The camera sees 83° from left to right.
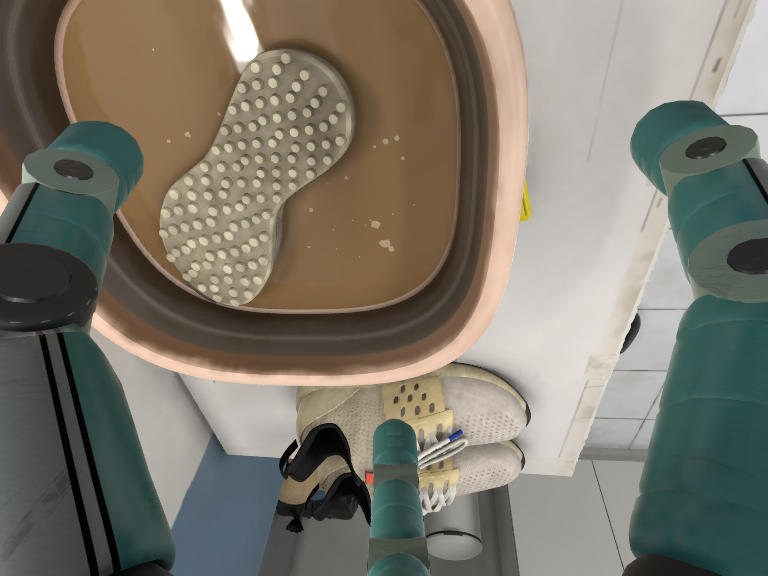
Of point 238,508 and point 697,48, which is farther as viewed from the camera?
point 238,508

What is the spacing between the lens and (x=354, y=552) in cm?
202.4

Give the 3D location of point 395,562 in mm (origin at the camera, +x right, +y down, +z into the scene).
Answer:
(3, 75, 119)

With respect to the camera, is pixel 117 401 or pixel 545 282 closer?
pixel 117 401

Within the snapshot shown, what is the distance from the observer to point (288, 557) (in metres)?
1.95

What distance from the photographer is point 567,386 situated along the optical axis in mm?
543

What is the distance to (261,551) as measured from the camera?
888mm

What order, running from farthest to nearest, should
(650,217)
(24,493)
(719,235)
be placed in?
1. (650,217)
2. (719,235)
3. (24,493)

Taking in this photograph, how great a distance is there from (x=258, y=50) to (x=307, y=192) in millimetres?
99

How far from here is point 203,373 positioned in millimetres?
383

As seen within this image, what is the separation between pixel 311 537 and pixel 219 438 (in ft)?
5.54

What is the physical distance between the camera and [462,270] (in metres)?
0.33

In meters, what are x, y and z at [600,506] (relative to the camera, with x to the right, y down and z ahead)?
(0.837, 0.844, 1.677)

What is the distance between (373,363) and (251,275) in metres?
0.13

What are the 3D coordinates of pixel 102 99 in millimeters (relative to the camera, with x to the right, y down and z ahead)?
(-194, -130, 299)

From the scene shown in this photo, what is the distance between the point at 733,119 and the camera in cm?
99.5

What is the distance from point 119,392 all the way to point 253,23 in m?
0.27

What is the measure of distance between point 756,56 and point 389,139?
1061 mm

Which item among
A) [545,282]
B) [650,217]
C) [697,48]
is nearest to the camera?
[697,48]

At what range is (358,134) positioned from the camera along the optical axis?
0.30 metres

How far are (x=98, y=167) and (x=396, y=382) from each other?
18.05 inches

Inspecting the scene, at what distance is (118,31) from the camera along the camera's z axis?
0.27 m

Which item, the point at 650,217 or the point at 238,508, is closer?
the point at 650,217
